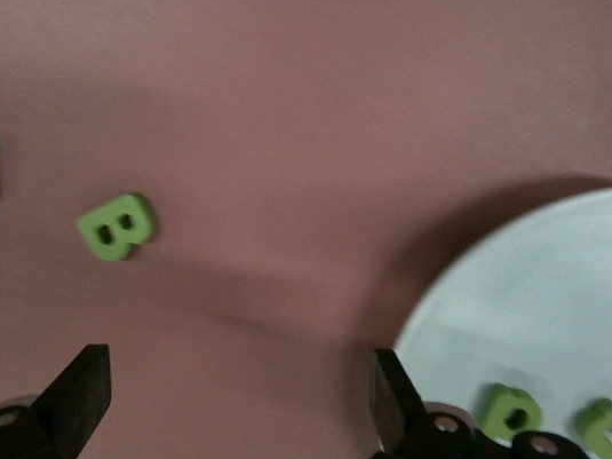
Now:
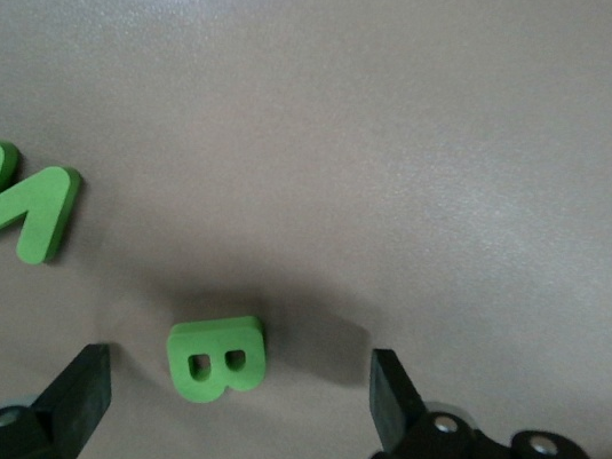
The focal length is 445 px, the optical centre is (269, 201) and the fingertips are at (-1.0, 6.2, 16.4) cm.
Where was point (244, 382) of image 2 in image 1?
[139, 236]
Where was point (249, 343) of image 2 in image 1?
[130, 207]
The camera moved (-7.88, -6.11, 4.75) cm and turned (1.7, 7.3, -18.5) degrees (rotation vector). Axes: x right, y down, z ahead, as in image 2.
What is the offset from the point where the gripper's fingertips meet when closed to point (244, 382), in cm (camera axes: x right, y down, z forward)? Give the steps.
In image 1: (139, 236)
Lens distortion: small
Corrected for the turn = (139, 236) rotated by (-1.7, -7.3, 18.5) degrees = (69, 196)
Parallax in y = 196 − 382 = -186 px
Pixels from centre = 196 − 201 = -5 px
Depth = (focal length × move down − pixels from centre × move ahead) ÷ parallax = (445 × (-6.11) − (-5) × 4.75) ÷ (-186) = (-2718.95 − (-23.75)) ÷ (-186) = -2695.2 ÷ (-186) = 14.5 cm
Right of the camera = (x − centre x) × depth ÷ focal length = (244 − 269) × 14.5 ÷ 445 = -0.8 cm
Down from the camera = (y − centre y) × depth ÷ focal length = (382 − 201) × 14.5 ÷ 445 = 5.9 cm
Offset = (right, down, depth) − fingertips = (-0.8, 5.9, 14.5) − (-1.0, 6.2, 16.4) = (0.2, -0.3, -1.9) cm
Between the fingers? yes
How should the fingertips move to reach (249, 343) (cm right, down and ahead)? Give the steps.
In image 1: (130, 207)
Lens distortion: small
Corrected for the turn = (130, 207) rotated by (-1.7, -7.3, 18.5) degrees = (69, 165)
Parallax in x = 69 − 249 = -180 px
Pixels from centre = 69 − 269 = -200 px
Depth = (focal length × move right − pixels from centre × move ahead) ÷ parallax = (445 × (-7.88) − (-200) × 4.75) ÷ (-180) = (-3506.6 − (-950)) ÷ (-180) = -2556.6 ÷ (-180) = 14.2 cm
Right of the camera = (x − centre x) × depth ÷ focal length = (249 − 269) × 14.2 ÷ 445 = -0.6 cm
Down from the camera = (y − centre y) × depth ÷ focal length = (343 − 201) × 14.2 ÷ 445 = 4.5 cm
Offset = (right, down, depth) − fingertips = (-0.6, 4.5, 14.2) − (-1.0, 6.2, 16.4) = (0.4, -1.7, -2.2) cm
Between the fingers? no
